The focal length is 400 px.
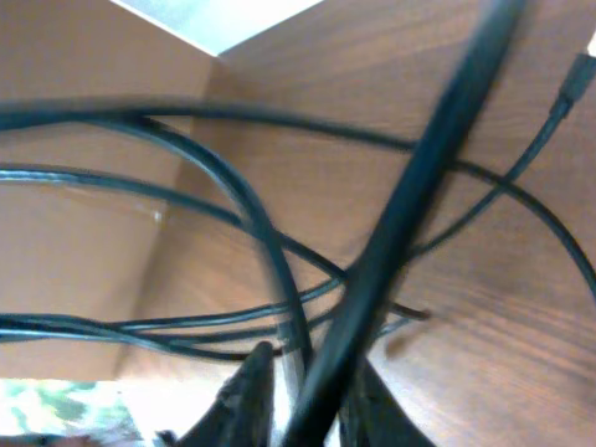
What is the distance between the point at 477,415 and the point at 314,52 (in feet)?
1.753

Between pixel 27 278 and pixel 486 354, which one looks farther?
pixel 27 278

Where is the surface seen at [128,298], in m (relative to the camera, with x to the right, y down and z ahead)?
(-0.398, 0.177, 0.955)

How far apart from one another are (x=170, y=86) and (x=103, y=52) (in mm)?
153

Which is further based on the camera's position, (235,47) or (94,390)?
(94,390)

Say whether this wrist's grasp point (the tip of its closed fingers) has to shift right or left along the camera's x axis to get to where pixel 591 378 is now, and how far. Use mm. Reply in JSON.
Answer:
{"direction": "right", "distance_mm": 180}

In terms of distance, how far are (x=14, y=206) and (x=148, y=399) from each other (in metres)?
0.471

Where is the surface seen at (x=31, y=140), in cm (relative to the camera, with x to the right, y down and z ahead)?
(-54.1, -16.8, 82.3)

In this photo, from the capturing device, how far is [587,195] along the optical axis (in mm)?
273

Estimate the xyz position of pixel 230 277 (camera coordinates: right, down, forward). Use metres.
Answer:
(-0.106, 0.085, 0.641)

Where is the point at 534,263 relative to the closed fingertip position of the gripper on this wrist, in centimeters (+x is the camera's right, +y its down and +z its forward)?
(17.1, -0.5, 19.4)

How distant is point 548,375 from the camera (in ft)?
0.864

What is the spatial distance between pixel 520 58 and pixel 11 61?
35.40 inches

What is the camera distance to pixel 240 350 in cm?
56.6

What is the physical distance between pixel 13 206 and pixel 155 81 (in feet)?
1.327

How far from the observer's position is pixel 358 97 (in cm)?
50.7

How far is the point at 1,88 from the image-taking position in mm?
790

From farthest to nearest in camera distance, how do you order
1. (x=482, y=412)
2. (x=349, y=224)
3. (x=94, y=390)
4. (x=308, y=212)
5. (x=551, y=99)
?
1. (x=94, y=390)
2. (x=308, y=212)
3. (x=349, y=224)
4. (x=551, y=99)
5. (x=482, y=412)

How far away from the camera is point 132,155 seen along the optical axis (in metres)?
0.926

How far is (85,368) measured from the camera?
3.038 ft

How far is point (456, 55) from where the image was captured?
0.401 m

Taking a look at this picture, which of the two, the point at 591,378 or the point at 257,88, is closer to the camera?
the point at 591,378

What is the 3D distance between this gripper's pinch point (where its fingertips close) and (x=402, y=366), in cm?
28.8

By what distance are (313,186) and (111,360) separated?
727mm

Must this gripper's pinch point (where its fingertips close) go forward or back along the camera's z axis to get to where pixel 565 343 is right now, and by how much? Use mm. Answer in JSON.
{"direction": "forward", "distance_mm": 165}

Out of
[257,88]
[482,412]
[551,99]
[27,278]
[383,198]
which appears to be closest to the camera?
[482,412]

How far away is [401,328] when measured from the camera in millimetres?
364
